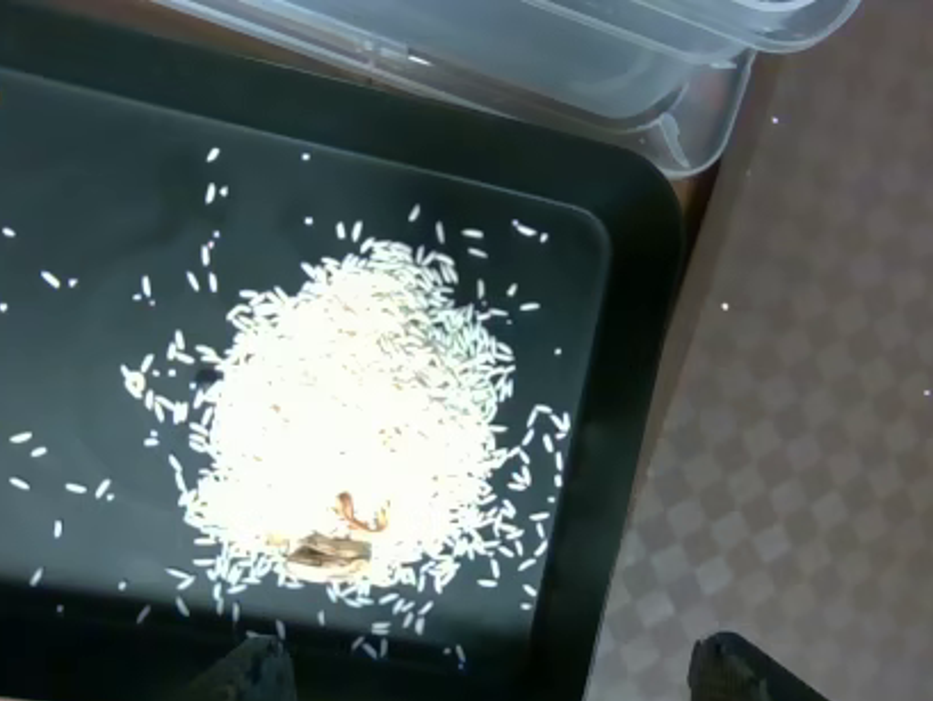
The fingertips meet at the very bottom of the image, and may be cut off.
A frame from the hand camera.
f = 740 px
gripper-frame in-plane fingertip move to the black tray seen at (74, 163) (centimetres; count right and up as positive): (-12.7, 4.2)
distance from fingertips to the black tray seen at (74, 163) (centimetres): 21.3
